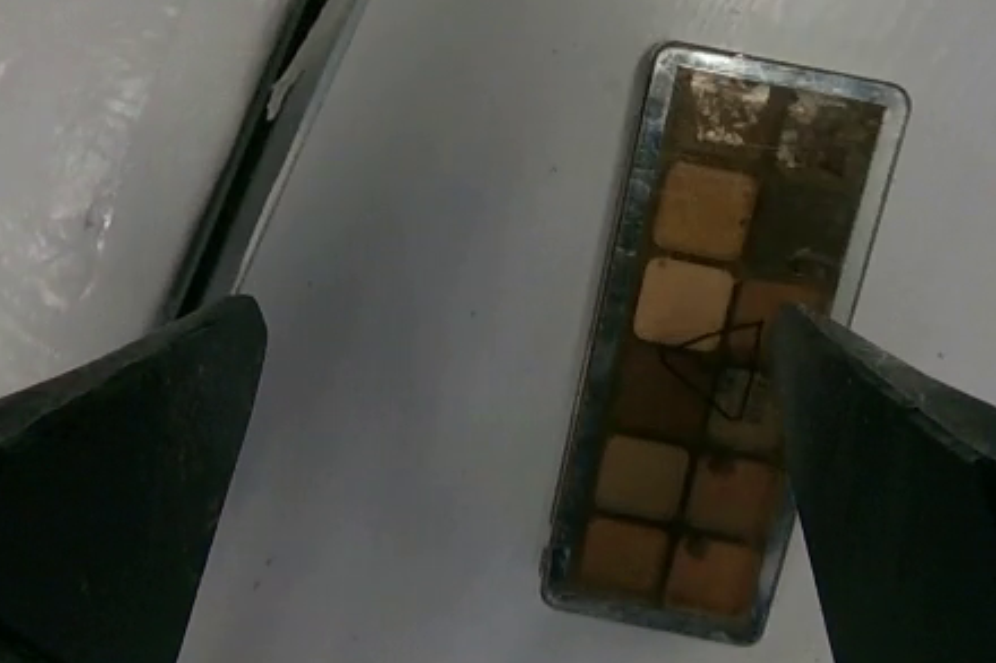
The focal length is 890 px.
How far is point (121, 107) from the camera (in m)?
0.190
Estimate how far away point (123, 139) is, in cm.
19.1
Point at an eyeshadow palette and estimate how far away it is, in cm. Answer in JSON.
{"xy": [759, 175], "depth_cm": 18.4}
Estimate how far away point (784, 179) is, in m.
0.184
